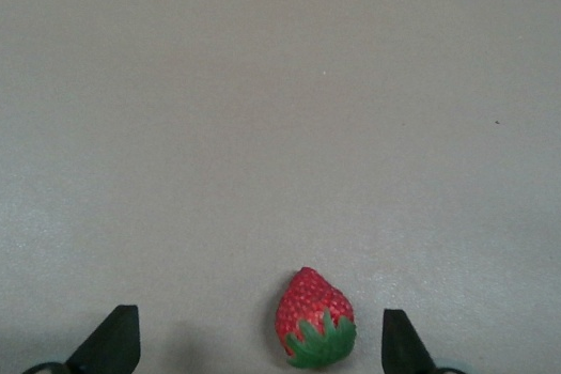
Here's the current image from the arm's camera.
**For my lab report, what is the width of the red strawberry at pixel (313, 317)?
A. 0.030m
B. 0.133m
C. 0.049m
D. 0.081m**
A.

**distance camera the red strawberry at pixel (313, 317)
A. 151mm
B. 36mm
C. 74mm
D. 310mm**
A.

